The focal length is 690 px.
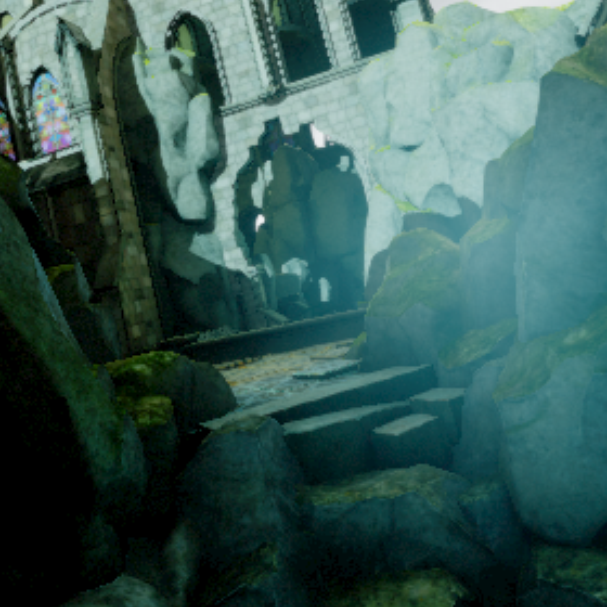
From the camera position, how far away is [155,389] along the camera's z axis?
9997 mm

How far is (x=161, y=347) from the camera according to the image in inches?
820

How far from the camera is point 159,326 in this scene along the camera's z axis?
83.7 ft

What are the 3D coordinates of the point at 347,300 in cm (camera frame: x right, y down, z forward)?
(266, -49, 4661)

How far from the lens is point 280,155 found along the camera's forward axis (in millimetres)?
41171

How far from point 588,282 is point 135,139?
20.9 metres

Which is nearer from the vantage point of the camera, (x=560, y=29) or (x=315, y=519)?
(x=315, y=519)

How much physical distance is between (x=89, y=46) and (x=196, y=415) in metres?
18.3

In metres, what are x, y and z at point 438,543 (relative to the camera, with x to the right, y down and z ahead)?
(1.48, 2.67, 8.81)

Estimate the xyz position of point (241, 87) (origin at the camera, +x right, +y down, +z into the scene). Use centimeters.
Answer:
(-252, -875, 2695)

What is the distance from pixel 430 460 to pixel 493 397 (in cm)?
149

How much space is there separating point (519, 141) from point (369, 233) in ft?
32.8

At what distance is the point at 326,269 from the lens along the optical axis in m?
41.7

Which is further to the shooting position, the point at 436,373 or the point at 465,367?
the point at 436,373

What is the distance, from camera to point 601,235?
9044mm

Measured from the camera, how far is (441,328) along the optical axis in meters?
11.4

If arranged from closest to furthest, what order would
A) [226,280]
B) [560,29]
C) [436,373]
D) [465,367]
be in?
[465,367] < [436,373] < [560,29] < [226,280]

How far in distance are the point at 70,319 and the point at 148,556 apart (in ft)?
13.5

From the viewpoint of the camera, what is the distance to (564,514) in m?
8.53

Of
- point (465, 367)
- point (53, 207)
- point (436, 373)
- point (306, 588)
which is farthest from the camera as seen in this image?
point (53, 207)

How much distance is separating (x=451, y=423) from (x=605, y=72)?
508 centimetres

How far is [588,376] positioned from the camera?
8167 mm

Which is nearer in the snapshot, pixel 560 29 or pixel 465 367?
pixel 465 367
